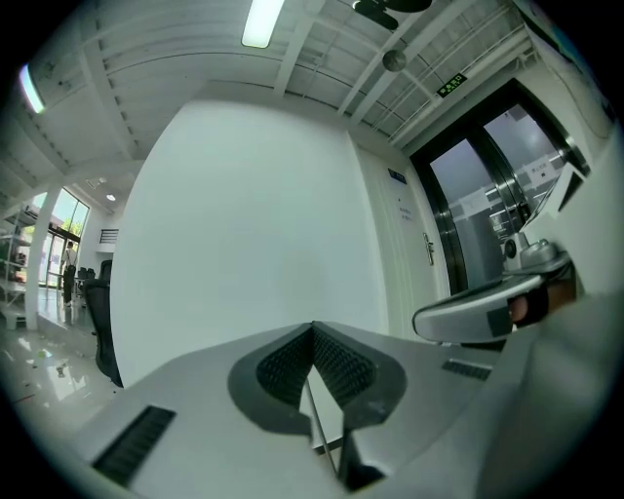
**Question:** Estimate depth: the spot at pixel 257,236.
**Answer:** about 672 mm

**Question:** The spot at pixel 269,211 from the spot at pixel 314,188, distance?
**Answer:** about 338 mm

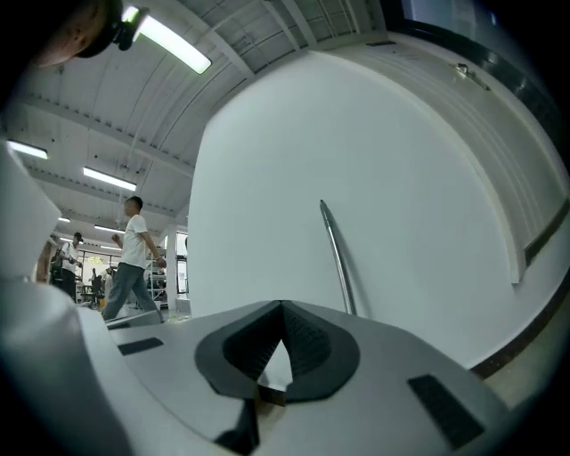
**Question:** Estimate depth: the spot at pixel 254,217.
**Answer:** about 544 mm

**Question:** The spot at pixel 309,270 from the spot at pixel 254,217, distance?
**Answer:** about 304 mm

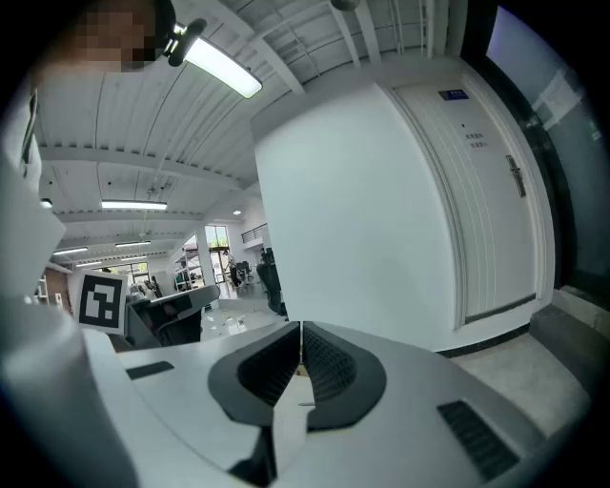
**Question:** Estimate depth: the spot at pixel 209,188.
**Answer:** about 2820 mm

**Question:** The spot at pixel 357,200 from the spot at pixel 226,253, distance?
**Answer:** about 4993 mm

